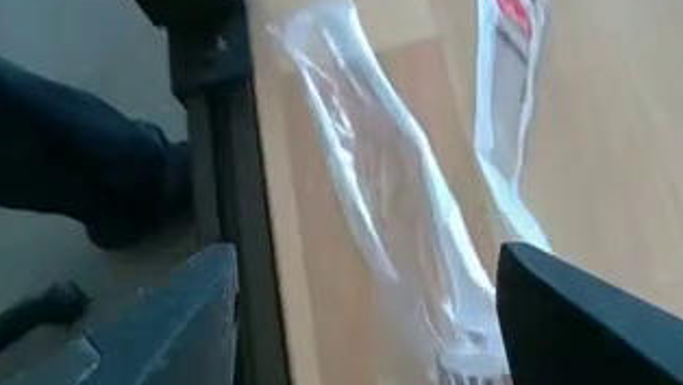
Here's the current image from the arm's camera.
**Question:** Relative to the camera, is the spot at (366, 331) nearer than the spot at (170, 159)? Answer in JSON.
**Answer:** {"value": true}

**Question:** Could you work out the distance between the spot at (431, 357) and the spot at (70, 325)? (in centimetres) Round it. Answer in JSON.
**Answer:** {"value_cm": 95}

**Question:** Tell me if the spot at (70, 325) is farther away than the spot at (407, 68). Answer in JSON.
**Answer:** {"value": true}

**Question:** what is distance of the spot at (431, 357) to the camera
(in centimetres) Round it. Answer in JSON.
**Answer:** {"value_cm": 16}

**Question:** What's the depth of the spot at (83, 255) in this frame? (in centimetres) Round it. Answer in JSON.
**Answer:** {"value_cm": 105}

**Question:** Tell me if the spot at (29, 135) is nearer to the camera than 40 cm. Answer in JSON.
**Answer:** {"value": false}

